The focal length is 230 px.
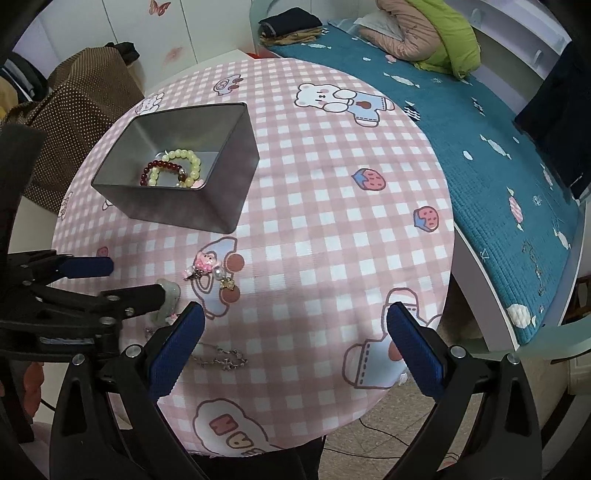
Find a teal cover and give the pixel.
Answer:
[480, 122]

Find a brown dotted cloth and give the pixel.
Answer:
[81,92]

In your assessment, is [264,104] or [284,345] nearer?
[284,345]

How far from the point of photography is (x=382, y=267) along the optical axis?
174 millimetres

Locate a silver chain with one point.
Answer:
[225, 362]

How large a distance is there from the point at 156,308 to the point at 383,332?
16.7 cm

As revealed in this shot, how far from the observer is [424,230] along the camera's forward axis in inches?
7.21

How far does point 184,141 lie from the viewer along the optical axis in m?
0.216

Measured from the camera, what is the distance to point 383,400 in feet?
2.172

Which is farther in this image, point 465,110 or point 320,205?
point 465,110

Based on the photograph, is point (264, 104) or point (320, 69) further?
point (320, 69)

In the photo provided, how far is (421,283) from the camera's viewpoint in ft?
0.546

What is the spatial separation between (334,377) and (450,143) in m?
0.792

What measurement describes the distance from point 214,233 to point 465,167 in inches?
29.20

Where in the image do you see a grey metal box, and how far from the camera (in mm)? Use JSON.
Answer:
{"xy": [225, 192], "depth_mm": 161}

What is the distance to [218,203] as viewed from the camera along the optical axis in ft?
0.505

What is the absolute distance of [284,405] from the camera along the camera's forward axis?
0.138m

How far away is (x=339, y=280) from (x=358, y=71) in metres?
0.993

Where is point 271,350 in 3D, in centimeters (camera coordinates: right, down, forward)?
(-1.7, 8.2, 15.5)

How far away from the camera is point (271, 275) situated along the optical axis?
0.177m

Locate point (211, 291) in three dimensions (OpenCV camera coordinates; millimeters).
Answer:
(-68, 41, 174)
